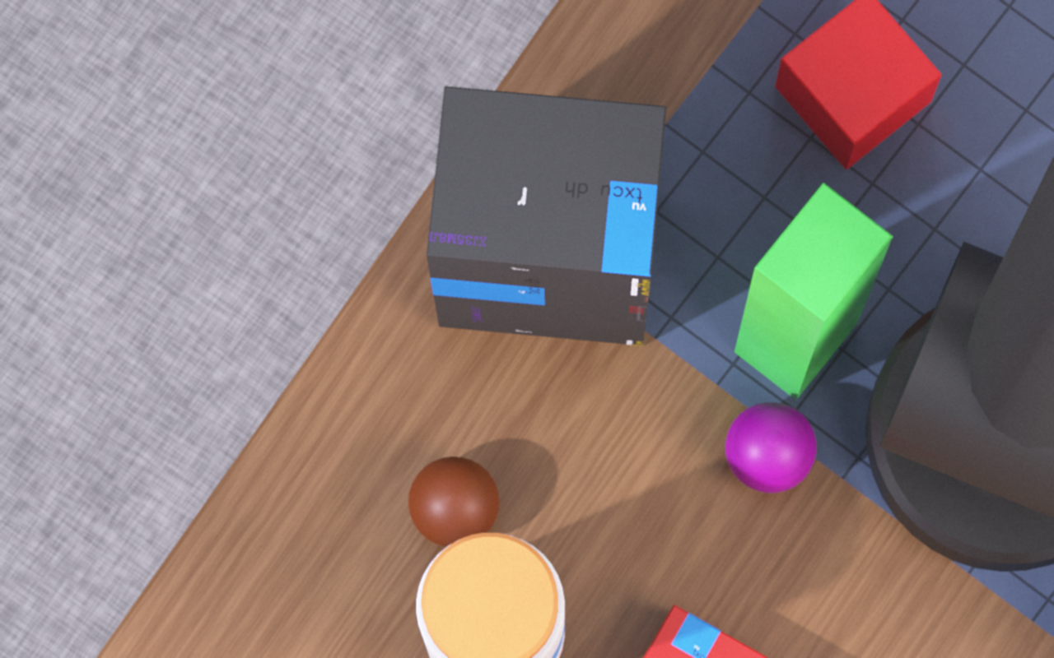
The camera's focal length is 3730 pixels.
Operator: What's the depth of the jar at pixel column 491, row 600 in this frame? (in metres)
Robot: About 1.52 metres.
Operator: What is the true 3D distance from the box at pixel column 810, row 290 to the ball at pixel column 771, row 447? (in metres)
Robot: About 0.15 metres.
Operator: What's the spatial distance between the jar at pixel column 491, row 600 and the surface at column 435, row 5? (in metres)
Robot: About 1.07 metres.
